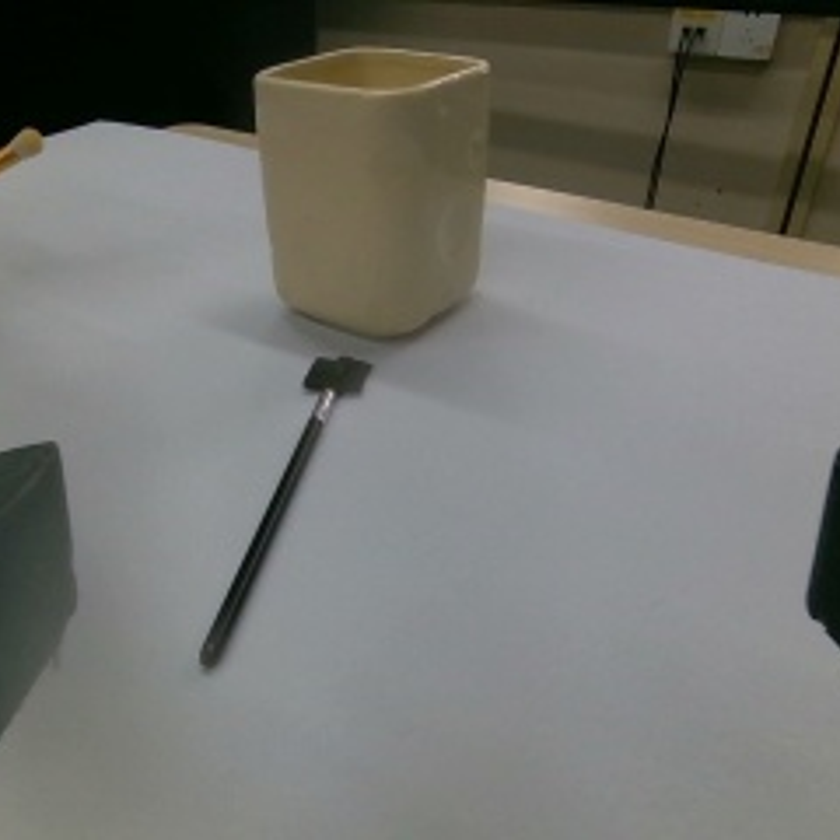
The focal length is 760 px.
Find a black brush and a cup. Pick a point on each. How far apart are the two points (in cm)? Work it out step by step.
Black brush: pixel (278, 509), depth: about 25.5 cm
Cup: pixel (376, 187), depth: about 30.3 cm
Gap across the image: about 12.7 cm
Depth gap = 30.3 - 25.5 = 4.8 cm
Straight-line distance = sqrt(gap across the image^2 + depth gap^2) = sqrt(12.7^2 + 4.8^2) = 13.6 cm
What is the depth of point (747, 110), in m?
1.334
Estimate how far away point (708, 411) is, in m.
0.299
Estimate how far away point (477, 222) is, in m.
0.355
